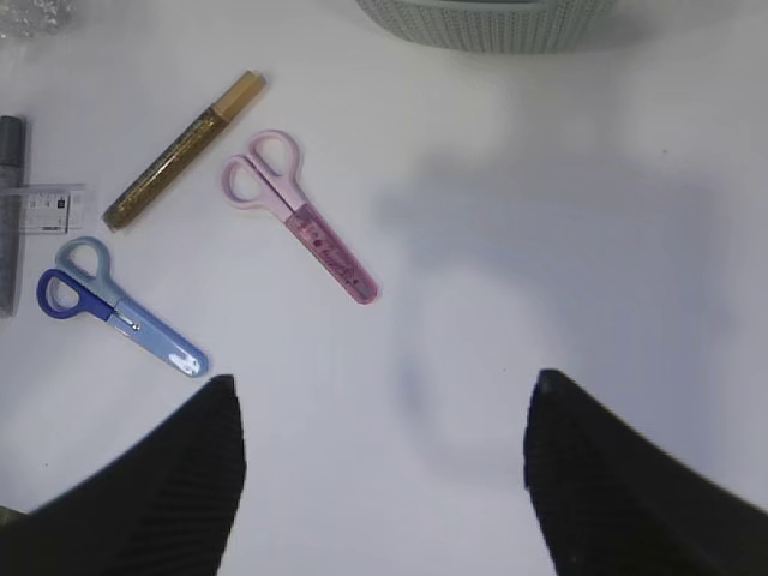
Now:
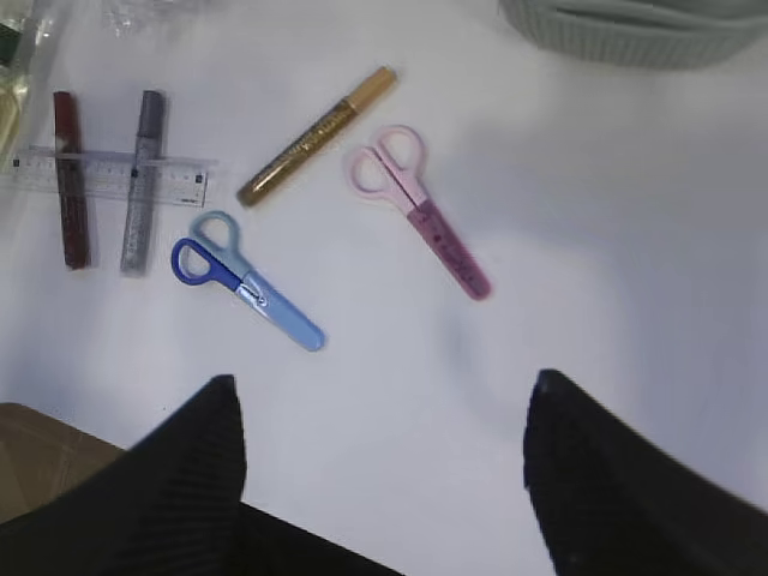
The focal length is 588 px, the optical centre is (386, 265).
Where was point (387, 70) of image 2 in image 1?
[253, 74]
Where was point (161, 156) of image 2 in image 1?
[23, 184]
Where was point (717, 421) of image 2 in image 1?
[613, 405]
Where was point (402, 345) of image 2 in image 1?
[290, 360]
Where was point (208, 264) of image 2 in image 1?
[77, 295]
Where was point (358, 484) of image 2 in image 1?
[253, 518]
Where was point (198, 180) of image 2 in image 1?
[60, 205]
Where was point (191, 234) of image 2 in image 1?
[58, 264]
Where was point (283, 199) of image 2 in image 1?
[155, 218]
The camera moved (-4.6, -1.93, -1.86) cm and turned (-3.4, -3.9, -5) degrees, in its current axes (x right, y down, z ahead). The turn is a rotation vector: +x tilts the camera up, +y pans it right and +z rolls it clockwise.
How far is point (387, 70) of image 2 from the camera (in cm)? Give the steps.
Match in image 1: (253, 74)
Lens distortion: small
With the camera's turn undone = (253, 74) rotated by (3.4, 3.9, 5) degrees = (311, 28)
Disparity in x = 311 − 387 = -76 px
Pixels from centre = 311 − 386 = -75 px
Depth = (focal length × move right − pixels from centre × move ahead) / disparity = (588 × (-4.6) − (-75) × (-1.86)) / (-76) = (-2704.8 − 139.5) / (-76) = -2844.3 / (-76) = 37.4 cm
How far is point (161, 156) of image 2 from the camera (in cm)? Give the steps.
Match in image 1: (23, 184)
Lens distortion: small
With the camera's turn undone = (23, 184) rotated by (3.4, 3.9, 5) degrees = (82, 123)
Disparity in x = 82 − 161 = -79 px
Pixels from centre = 82 − 386 = -304 px
Depth = (focal length × move right − pixels from centre × move ahead) / disparity = (588 × (-4.6) − (-304) × (-1.86)) / (-79) = (-2704.8 − 565.44) / (-79) = -3270.24 / (-79) = 41.4 cm
